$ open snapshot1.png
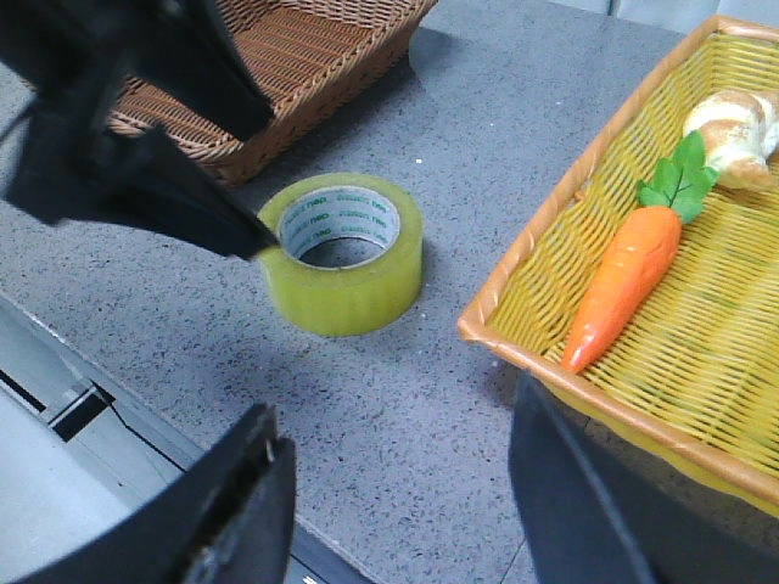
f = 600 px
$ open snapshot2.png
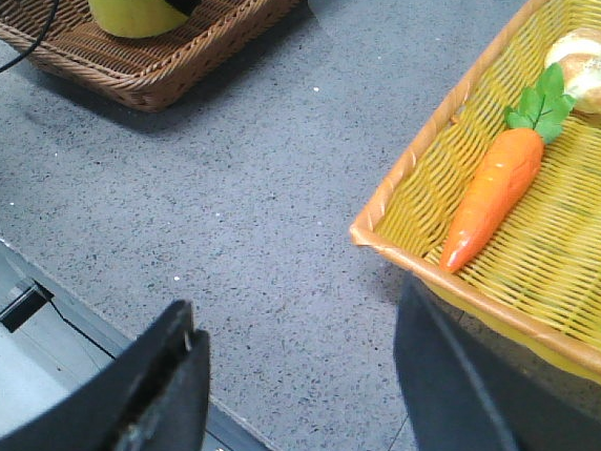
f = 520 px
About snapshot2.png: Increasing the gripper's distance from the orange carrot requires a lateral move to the left.
